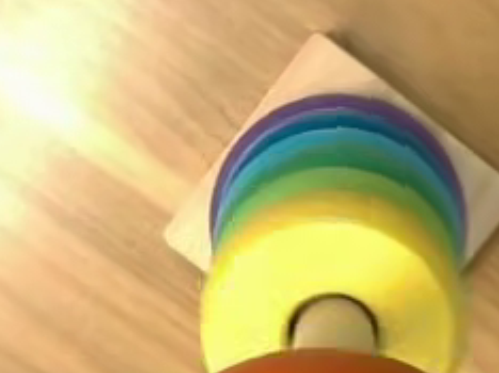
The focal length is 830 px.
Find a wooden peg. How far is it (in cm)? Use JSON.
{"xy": [331, 327], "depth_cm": 14.0}
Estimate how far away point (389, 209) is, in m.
0.153
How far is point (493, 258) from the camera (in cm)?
28.7
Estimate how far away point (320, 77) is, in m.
0.258
